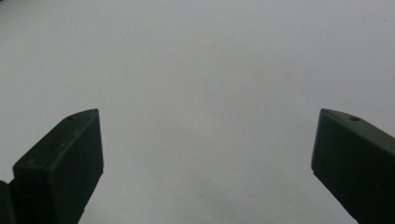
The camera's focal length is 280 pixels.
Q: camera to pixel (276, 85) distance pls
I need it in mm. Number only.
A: 204
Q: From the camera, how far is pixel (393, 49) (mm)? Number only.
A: 212
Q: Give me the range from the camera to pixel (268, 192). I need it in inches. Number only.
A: 6.5
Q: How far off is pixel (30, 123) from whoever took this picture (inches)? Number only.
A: 8.1
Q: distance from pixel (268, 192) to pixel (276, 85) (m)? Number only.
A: 0.078
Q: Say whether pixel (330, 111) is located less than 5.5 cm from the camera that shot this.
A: no
